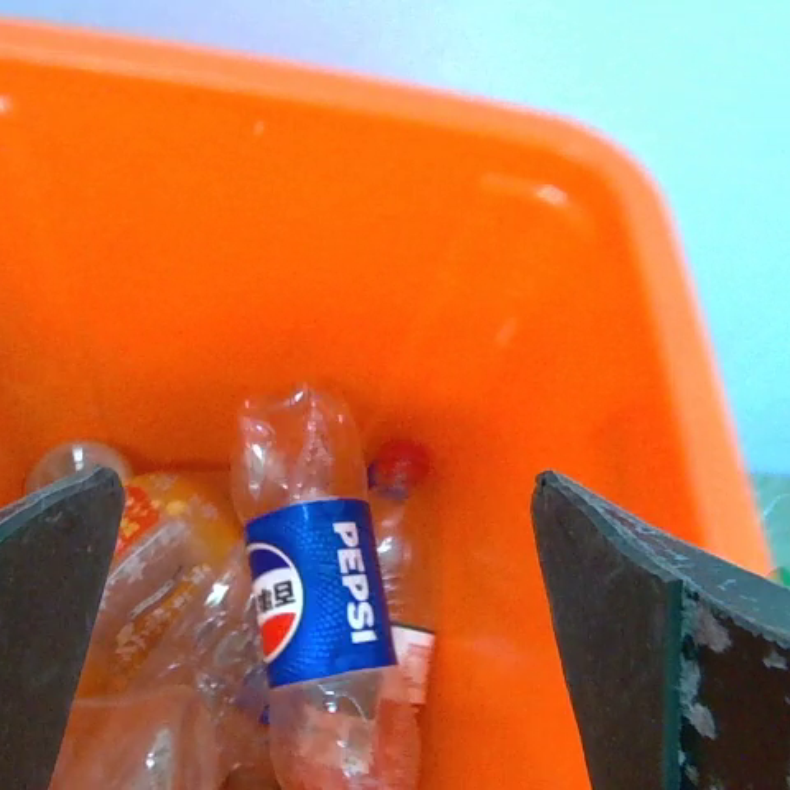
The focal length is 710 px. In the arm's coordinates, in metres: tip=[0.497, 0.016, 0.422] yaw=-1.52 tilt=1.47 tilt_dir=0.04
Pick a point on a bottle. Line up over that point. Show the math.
Bottle: pixel (343, 728)
Going straight down, the gripper lands at: (248, 708)
Error right in the picture ≈ 0.035 m
Error up in the picture ≈ -0.020 m
Picture right, in the arm's axes = (cos(yaw), sin(yaw)) = (cos(-1.52), sin(-1.52)) = (0.051, -0.999)
Picture up, in the arm's axes = (-sin(yaw), cos(yaw)) = (0.999, 0.051)
Move = error right × picture right + error up × picture up = 0.035 × (0.051, -0.999) + (-0.020) × (0.999, 0.051) = (-0.018, -0.036) m
New position = tip + move = (0.497, 0.016) + (-0.018, -0.036) = (0.479, -0.020) m
Distance to move = √((-0.018)² + (-0.036)²) = 0.040 m
Already lined up (within 0.02 m)? 0.040 ≥ 0.02, so no
